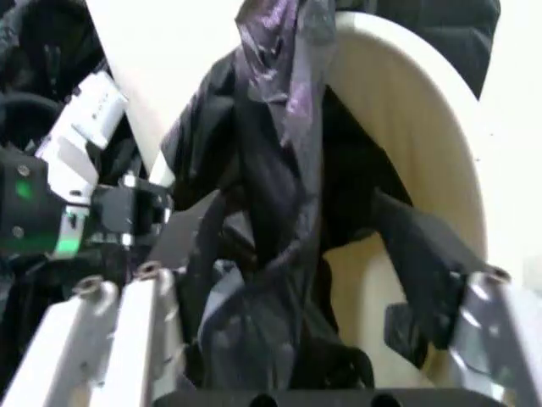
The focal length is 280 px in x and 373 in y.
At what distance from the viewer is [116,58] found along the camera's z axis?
54.8 centimetres

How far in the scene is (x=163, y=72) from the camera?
0.521 metres

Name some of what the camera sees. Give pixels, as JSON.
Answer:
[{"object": "twisted bag", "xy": [279, 170]}]

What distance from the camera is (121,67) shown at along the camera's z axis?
55.1cm
